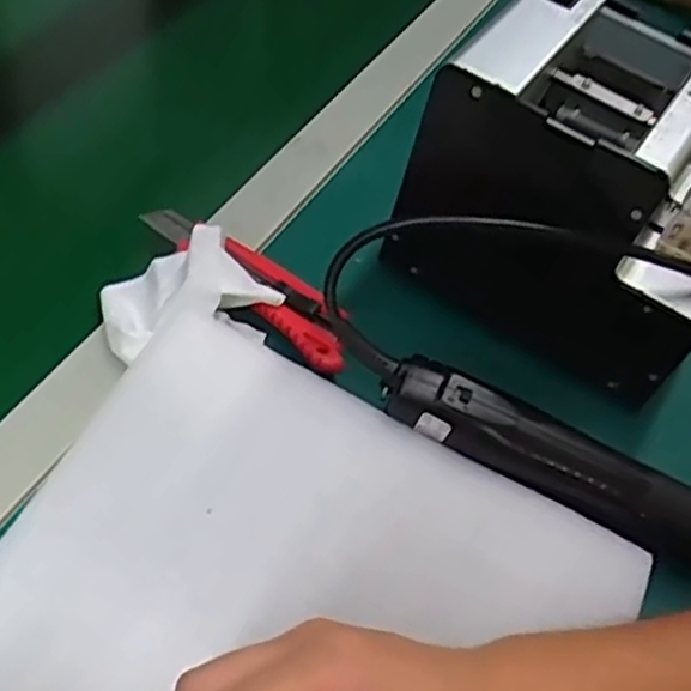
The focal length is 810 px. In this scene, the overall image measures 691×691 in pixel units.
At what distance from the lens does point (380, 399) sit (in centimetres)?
43.9

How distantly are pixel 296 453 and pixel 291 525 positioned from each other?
37mm

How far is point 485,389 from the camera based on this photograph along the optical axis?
41.9cm

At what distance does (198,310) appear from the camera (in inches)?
17.43

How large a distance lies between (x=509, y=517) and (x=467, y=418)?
0.05m

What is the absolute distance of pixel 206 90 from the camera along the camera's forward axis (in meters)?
1.70

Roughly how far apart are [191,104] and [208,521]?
147.9cm

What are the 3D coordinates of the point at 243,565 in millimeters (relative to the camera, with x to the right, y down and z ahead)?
(-48, 104, 373)

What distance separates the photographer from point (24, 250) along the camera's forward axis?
151.4cm

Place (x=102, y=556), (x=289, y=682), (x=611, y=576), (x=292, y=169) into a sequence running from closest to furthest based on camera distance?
(x=289, y=682) → (x=102, y=556) → (x=611, y=576) → (x=292, y=169)

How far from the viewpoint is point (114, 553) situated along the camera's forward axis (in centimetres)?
36.8

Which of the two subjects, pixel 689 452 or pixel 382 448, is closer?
pixel 382 448

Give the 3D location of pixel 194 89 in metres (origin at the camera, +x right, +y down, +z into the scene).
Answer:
(-0.311, -0.521, 1.695)

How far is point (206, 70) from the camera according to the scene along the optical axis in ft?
5.32

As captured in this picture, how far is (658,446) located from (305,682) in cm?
34.3

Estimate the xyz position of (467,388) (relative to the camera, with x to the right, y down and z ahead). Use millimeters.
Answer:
(62, 22, 418)

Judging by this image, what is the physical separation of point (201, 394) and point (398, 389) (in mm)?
102

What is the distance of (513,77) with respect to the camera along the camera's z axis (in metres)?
0.54

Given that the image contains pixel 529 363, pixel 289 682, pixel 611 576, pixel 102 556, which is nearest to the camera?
pixel 289 682

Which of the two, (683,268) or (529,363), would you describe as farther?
(529,363)

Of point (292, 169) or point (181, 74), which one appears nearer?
point (292, 169)

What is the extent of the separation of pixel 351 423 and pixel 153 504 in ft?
0.36

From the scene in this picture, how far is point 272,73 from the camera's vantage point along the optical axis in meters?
1.58
